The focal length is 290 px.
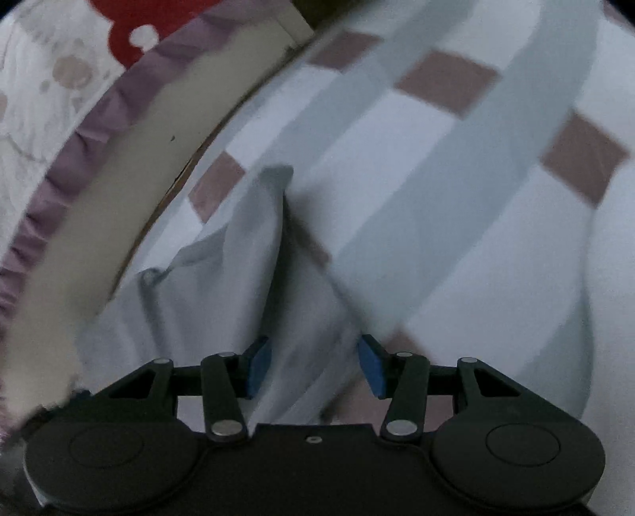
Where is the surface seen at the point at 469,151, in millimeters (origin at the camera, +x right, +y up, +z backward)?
(99, 78, -156)

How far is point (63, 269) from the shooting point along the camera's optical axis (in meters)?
0.319

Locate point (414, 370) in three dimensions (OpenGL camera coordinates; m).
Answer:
(0.032, -0.029, -0.084)

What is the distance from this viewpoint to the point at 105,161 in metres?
0.272

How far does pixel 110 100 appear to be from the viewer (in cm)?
21.6

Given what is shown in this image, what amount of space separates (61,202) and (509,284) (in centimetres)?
43.4

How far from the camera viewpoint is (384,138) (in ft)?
0.621

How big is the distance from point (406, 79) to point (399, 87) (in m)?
0.011

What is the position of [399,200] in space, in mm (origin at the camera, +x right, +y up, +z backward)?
(55, 47, -175)

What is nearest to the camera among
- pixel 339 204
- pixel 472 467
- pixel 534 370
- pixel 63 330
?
pixel 472 467

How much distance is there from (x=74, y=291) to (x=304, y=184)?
398 mm

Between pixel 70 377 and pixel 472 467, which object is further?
pixel 70 377

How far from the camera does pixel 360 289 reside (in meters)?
0.176

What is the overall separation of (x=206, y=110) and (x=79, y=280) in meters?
0.307

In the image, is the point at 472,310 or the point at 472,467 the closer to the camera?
the point at 472,467

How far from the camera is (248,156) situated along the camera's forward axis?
0.864 ft

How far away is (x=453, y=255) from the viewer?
0.151 m

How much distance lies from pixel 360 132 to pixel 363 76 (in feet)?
0.227

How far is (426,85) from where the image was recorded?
0.591 feet

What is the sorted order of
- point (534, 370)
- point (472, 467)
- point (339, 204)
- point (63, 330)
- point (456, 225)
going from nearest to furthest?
point (472, 467) → point (534, 370) → point (456, 225) → point (339, 204) → point (63, 330)

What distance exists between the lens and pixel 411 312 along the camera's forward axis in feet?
0.515

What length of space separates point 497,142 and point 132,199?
1.298ft

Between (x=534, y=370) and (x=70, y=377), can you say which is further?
(x=70, y=377)
